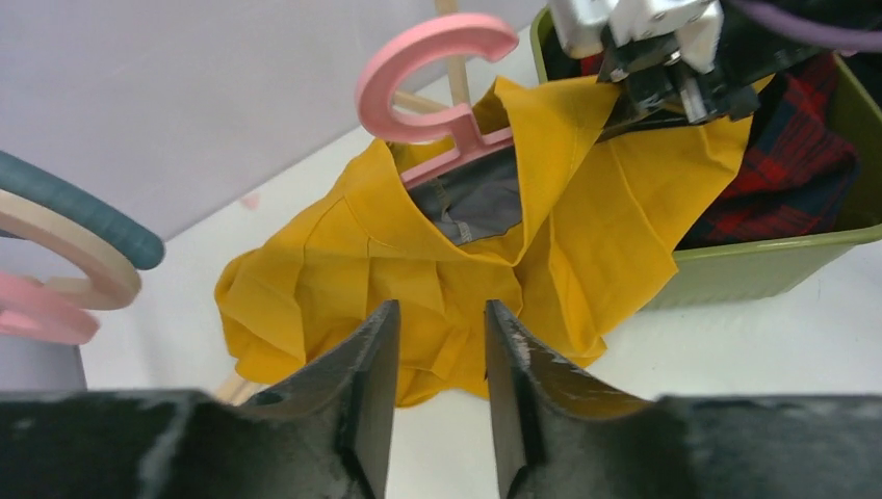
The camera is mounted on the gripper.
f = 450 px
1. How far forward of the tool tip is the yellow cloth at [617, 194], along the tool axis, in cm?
~15.8 cm
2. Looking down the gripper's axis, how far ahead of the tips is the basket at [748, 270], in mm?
~157 mm
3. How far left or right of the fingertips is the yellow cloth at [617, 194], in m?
0.126 m to the right
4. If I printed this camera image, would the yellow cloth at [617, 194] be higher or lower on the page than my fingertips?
Higher
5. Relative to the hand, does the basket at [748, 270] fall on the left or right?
Right
